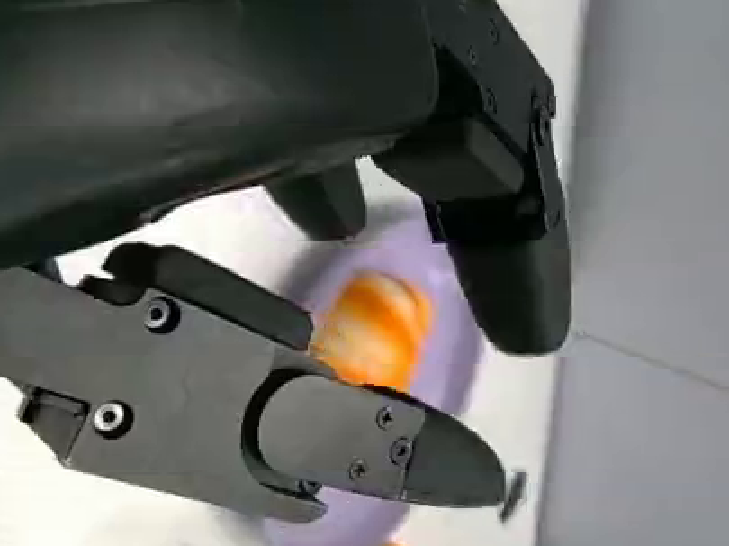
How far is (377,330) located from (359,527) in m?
0.15

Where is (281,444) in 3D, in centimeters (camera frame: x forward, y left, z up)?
(10.5, 1.2, -2.5)

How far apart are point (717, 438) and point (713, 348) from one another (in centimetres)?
9.1

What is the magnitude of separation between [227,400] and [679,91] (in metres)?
0.52

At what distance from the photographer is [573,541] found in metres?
0.76

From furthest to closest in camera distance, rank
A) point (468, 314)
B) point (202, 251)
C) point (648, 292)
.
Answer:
point (648, 292) > point (468, 314) > point (202, 251)

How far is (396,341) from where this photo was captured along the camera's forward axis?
32.3cm

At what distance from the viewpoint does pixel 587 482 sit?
0.71m

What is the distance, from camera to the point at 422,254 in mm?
395

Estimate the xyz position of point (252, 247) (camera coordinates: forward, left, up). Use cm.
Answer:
(29.6, 4.4, 1.0)

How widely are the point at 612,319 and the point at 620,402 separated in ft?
0.29

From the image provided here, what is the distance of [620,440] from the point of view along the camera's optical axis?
0.67 meters

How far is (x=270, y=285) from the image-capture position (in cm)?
31.1

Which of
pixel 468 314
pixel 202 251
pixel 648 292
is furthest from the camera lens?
pixel 648 292

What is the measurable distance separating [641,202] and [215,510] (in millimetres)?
422

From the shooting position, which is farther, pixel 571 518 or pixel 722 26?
pixel 571 518

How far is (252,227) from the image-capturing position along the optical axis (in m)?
0.29

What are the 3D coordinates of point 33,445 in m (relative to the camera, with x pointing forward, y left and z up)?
(0.238, 0.106, -0.056)

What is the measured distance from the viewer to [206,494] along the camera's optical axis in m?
0.10

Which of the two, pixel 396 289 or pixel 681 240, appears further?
pixel 681 240

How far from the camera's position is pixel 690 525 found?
65.3cm

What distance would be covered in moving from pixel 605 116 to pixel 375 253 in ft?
1.02
